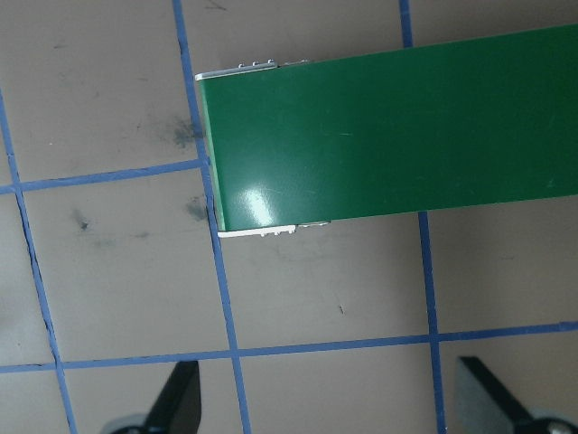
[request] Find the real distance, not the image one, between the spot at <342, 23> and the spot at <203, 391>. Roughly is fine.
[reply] roughly 47 centimeters
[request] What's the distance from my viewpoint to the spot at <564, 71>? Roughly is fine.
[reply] roughly 36 centimeters
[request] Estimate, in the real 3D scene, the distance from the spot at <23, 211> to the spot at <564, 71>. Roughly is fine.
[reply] roughly 61 centimeters
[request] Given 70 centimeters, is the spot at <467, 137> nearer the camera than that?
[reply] yes
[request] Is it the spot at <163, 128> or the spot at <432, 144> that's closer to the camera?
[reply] the spot at <432, 144>
